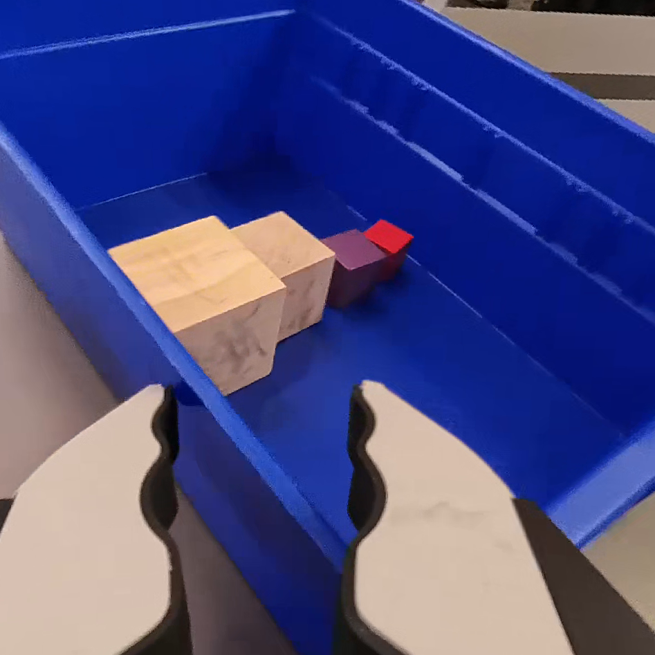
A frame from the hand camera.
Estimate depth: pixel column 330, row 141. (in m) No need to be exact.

~0.34 metres

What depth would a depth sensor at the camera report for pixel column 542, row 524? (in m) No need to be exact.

~0.09 metres

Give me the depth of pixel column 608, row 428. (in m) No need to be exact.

~0.26 metres

